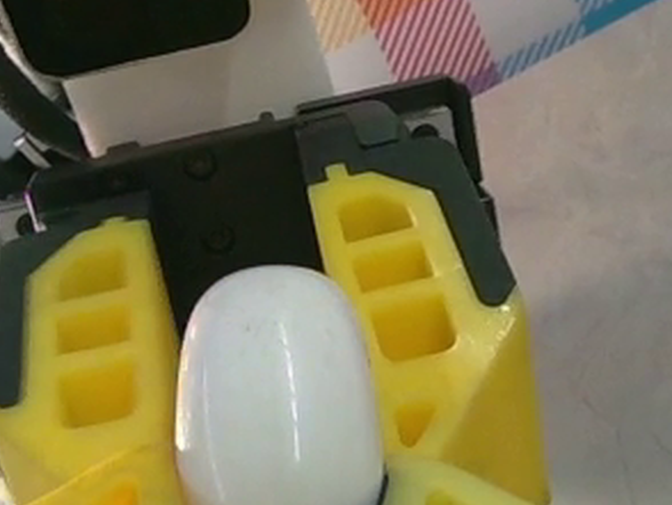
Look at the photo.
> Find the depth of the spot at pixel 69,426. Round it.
about 5in
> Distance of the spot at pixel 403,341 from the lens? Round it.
about 5in
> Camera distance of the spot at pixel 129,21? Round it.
about 6in
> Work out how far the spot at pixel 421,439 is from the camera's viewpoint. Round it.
about 4in
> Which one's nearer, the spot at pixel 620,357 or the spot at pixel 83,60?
the spot at pixel 83,60
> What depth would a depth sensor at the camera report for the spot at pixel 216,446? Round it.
about 3in
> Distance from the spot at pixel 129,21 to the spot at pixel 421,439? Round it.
about 3in
